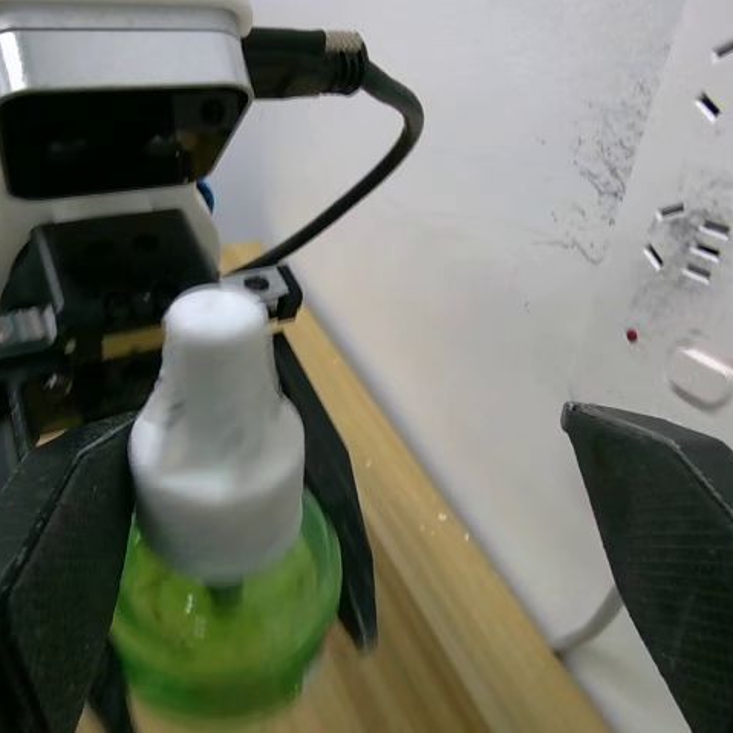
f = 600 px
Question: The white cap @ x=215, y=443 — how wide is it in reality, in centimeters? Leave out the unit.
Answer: 2.5

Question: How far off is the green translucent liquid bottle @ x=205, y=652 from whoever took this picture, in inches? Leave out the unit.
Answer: 4.0

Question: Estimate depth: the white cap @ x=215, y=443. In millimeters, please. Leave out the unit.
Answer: 83

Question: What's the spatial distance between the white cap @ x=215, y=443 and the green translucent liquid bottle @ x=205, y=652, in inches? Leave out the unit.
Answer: 1.7

